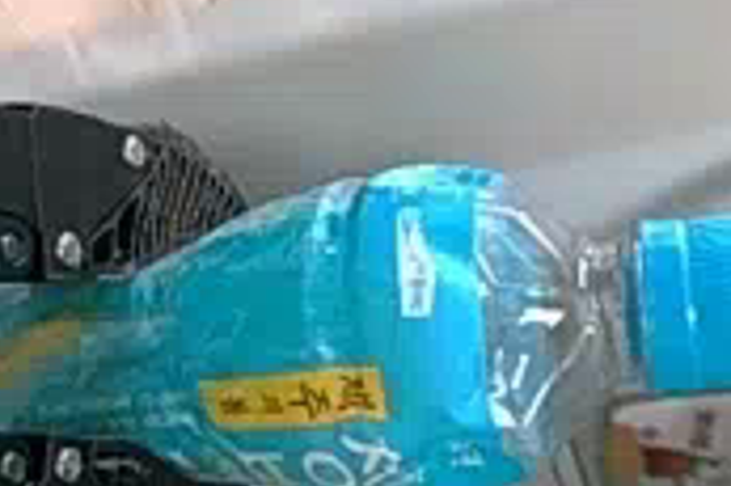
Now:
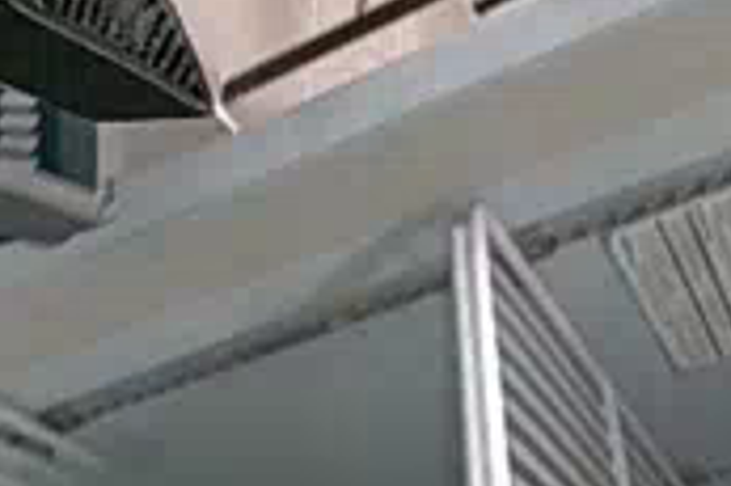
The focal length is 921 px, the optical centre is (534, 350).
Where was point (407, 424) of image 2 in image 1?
out of view
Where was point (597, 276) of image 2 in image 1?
hidden
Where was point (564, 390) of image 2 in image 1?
out of view
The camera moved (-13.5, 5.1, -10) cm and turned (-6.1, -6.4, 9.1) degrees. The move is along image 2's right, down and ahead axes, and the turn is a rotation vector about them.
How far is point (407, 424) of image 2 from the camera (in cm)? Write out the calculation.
Same point in image 1: out of view, so can't triangulate
Depth ≈ 54.3 cm
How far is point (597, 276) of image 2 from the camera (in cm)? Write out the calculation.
Same point in image 1: hidden, so can't triangulate
Depth ≈ 44.9 cm
